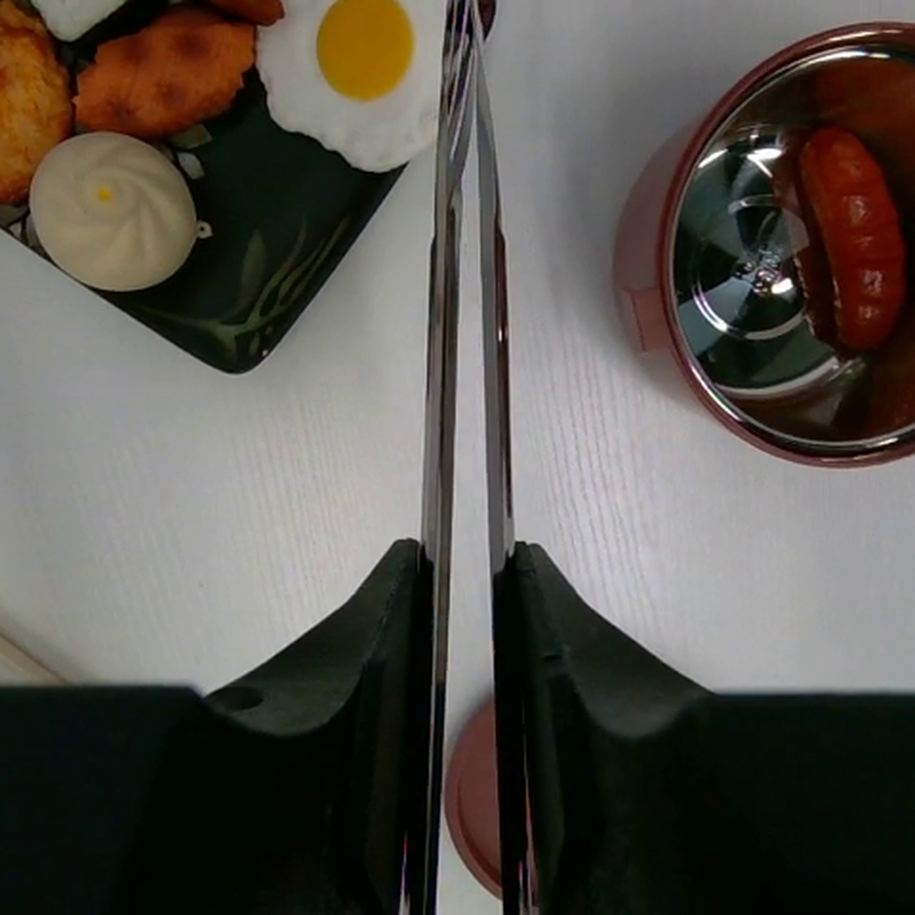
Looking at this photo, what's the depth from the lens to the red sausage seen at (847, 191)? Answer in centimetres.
30.5 centimetres

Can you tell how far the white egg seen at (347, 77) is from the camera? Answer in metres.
0.290 metres

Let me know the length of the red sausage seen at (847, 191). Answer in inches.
3.6 inches

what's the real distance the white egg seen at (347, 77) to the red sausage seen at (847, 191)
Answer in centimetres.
20.8 centimetres

